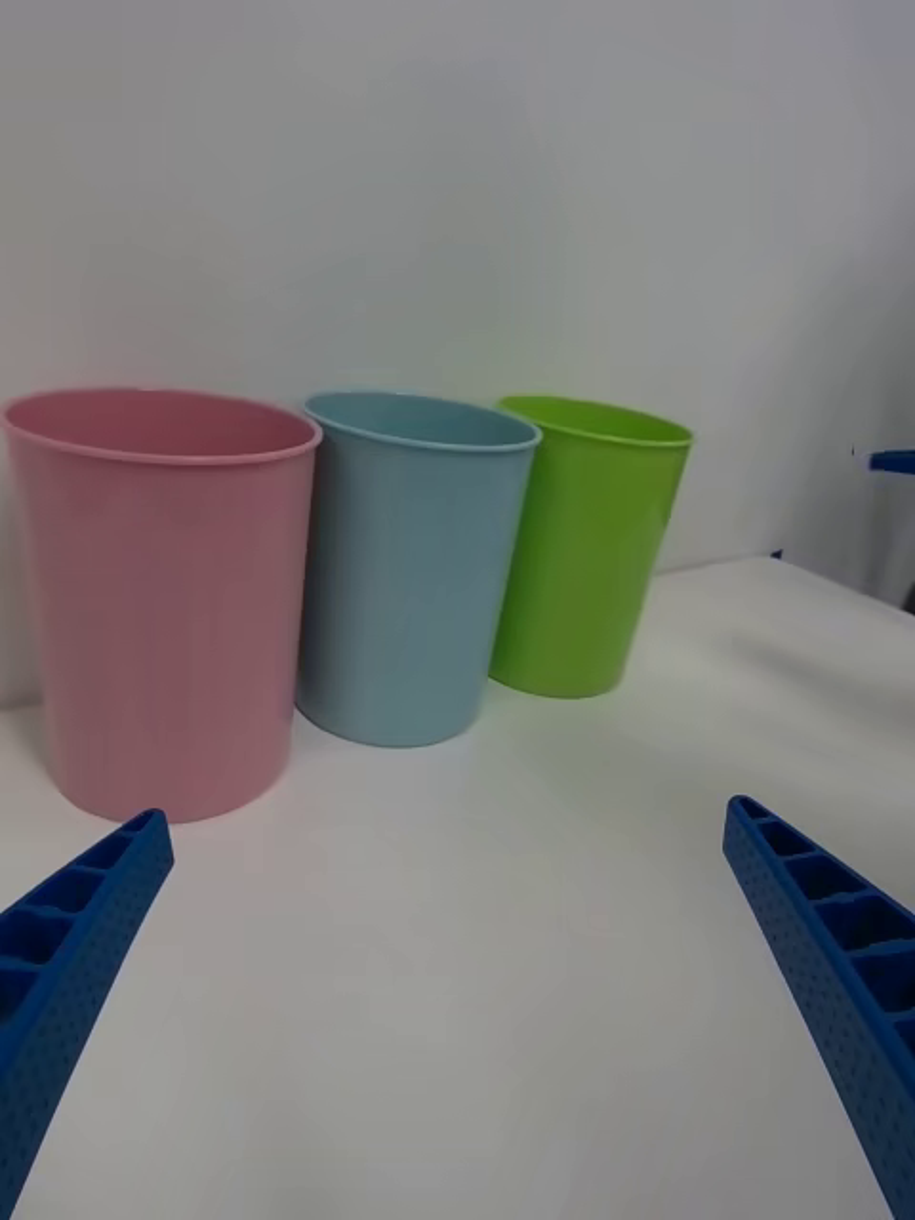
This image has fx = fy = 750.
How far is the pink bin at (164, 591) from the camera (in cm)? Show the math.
Physical span ≈ 14.3 cm
Edges: (33, 606), (300, 606)
Span in the image = 300 − 33 = 267 px
Depth = focal length × physical span / span in the image = 750 × 14.3 / 267 = 40.2 cm
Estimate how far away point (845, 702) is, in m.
0.68
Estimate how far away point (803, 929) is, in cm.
11.6
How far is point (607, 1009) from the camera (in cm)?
36.6
